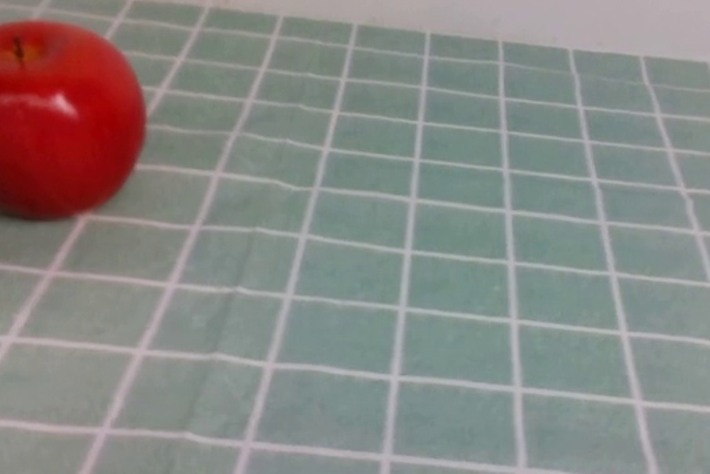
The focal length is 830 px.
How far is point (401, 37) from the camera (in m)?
0.545
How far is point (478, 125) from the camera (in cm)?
47.5
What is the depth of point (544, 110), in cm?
49.8
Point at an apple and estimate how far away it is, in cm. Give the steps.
Position in the image: (61, 118)
Edge pixels: (73, 25), (73, 215)
Size in the image = 215 - 25 = 190 px
Real size: about 8.0 cm
Distance from the camera = focal length * real size / size in the image = 830 * 8.0 / 190 = 34.9 cm
